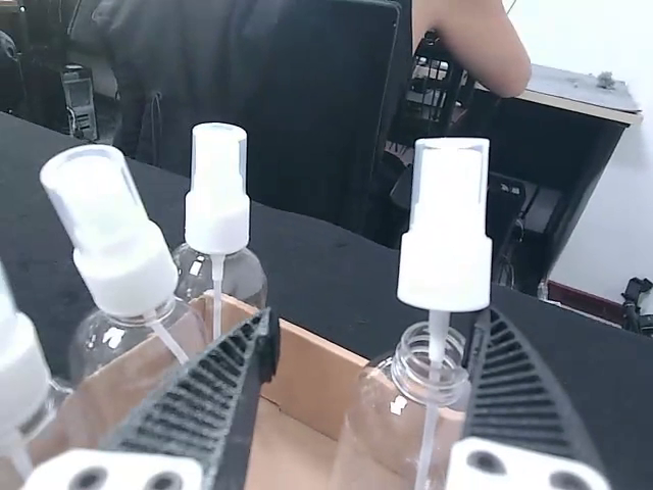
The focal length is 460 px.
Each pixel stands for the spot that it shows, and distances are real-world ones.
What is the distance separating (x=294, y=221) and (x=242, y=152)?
205 mm

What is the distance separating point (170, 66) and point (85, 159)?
0.408m

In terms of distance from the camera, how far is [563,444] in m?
0.078

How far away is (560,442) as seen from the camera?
0.079 metres

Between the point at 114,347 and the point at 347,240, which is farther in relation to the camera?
the point at 347,240

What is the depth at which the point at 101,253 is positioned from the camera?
0.113m

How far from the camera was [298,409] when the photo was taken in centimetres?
21.9

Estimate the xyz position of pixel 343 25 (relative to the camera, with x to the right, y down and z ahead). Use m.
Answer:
(0.024, -0.212, 0.455)

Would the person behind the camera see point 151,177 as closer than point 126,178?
No

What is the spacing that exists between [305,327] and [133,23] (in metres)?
0.363

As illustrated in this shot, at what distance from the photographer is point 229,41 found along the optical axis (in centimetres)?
45.8

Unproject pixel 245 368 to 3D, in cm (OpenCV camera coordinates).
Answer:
(-1.6, 2.8, 10.3)

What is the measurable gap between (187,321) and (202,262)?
30mm

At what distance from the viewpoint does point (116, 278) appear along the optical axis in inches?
4.61

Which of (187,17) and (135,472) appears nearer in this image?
(135,472)

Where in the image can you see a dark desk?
(551,153)

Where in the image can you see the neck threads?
(427, 370)

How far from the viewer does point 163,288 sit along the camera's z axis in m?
0.129

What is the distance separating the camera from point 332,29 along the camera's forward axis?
457mm
